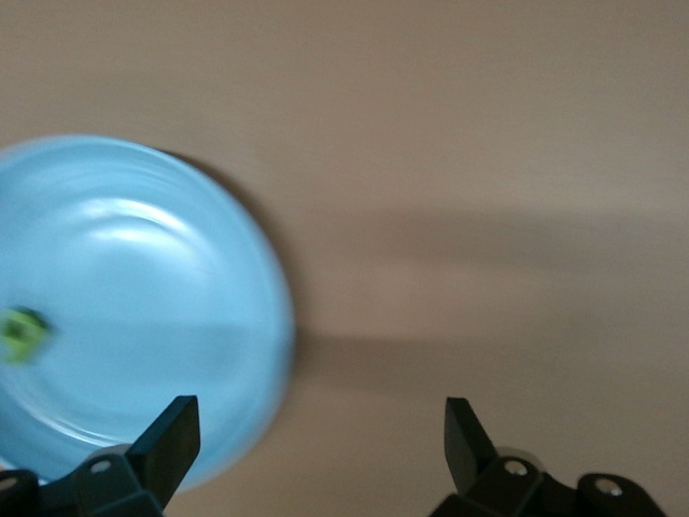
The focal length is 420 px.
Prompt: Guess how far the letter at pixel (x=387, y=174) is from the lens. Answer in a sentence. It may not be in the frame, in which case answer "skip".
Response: skip

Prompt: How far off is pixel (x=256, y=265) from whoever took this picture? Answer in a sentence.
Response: Pixel (x=256, y=265) sits about 0.22 m away.

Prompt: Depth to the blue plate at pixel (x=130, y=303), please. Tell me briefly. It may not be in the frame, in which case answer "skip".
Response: Approximately 0.24 m.

